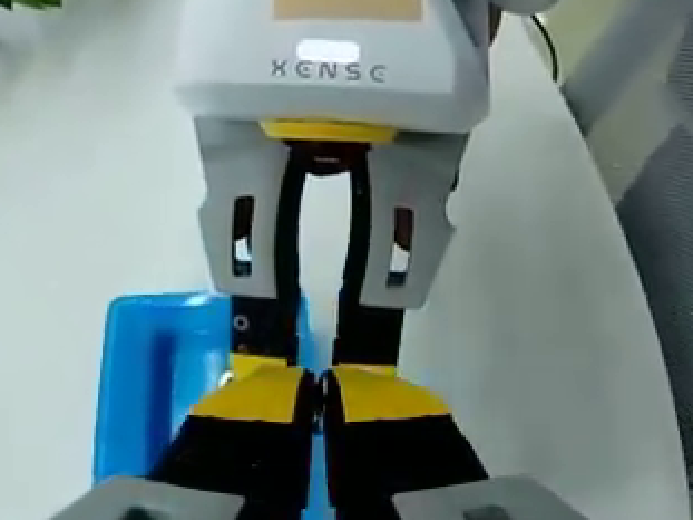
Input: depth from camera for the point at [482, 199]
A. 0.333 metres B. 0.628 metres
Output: A. 0.333 metres
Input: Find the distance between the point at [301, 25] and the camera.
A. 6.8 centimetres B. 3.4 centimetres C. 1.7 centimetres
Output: A. 6.8 centimetres
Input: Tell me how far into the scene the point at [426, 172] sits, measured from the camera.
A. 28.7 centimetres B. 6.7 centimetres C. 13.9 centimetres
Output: C. 13.9 centimetres
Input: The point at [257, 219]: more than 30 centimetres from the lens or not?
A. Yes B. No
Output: B. No
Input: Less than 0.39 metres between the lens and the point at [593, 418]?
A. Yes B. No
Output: A. Yes
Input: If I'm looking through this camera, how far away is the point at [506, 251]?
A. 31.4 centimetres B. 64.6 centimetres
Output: A. 31.4 centimetres
